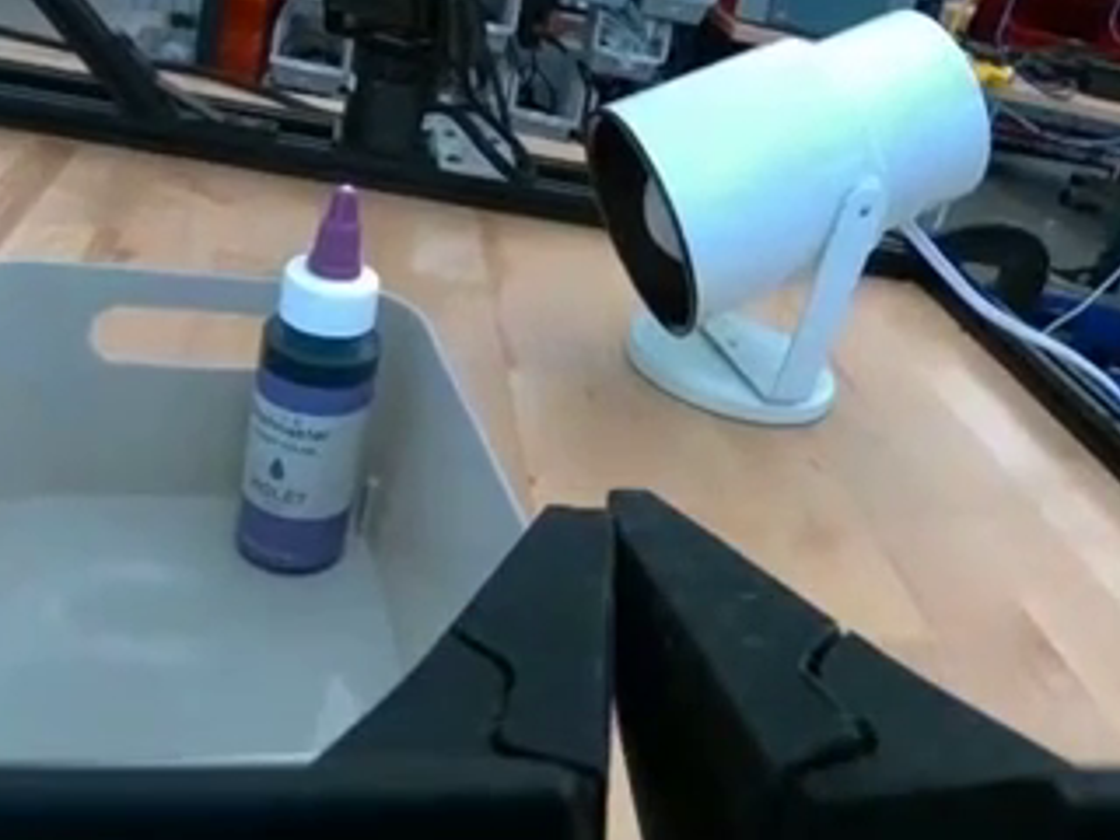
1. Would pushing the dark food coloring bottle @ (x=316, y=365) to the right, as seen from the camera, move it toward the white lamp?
Yes
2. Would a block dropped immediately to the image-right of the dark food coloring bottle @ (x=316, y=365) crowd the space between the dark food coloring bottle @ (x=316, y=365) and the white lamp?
Yes
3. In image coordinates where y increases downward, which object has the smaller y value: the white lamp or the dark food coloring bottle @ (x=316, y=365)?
The white lamp
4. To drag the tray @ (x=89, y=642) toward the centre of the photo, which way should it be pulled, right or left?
Right
